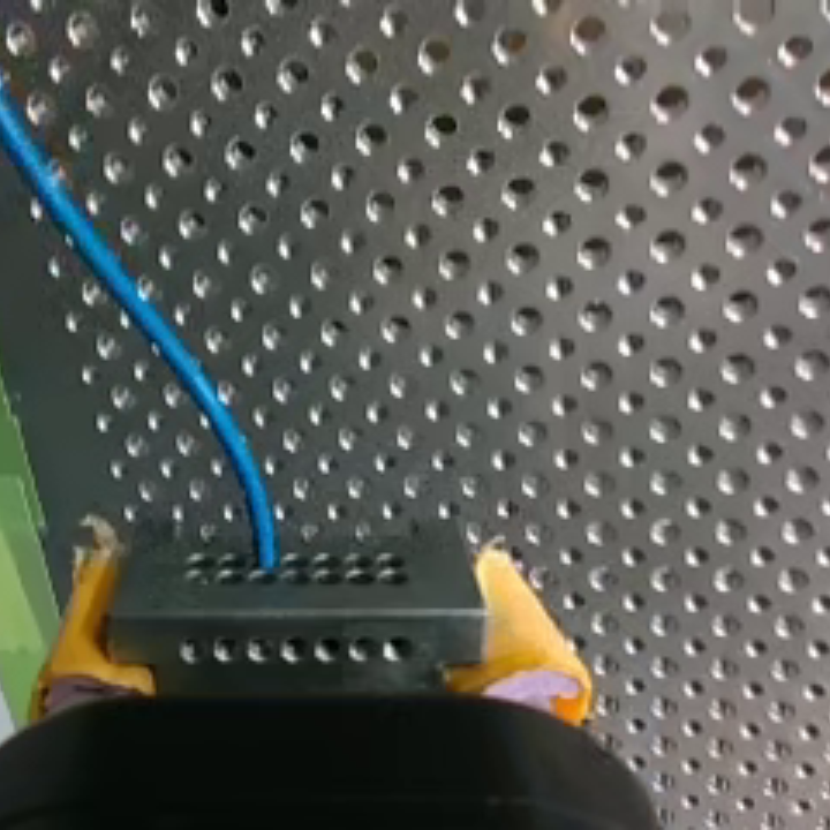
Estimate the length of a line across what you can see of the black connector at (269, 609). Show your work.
Real size ≈ 4.0 cm
Edge pixels: (112, 612), (482, 607)
Size in the image = √((482 - 112)² + (612 - 607)²) = 370 px
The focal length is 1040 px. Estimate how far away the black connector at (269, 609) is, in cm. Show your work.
Depth = focal length · real size / size in the image = 1040 · 4.0 / 370 = 11.2 cm
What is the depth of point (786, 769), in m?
0.391
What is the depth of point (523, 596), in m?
0.123
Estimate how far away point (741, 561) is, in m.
0.348
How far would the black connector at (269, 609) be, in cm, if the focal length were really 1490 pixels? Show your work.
Depth = focal length · real size / size in the image = 1490 · 4.0 / 370 = 16.1 cm
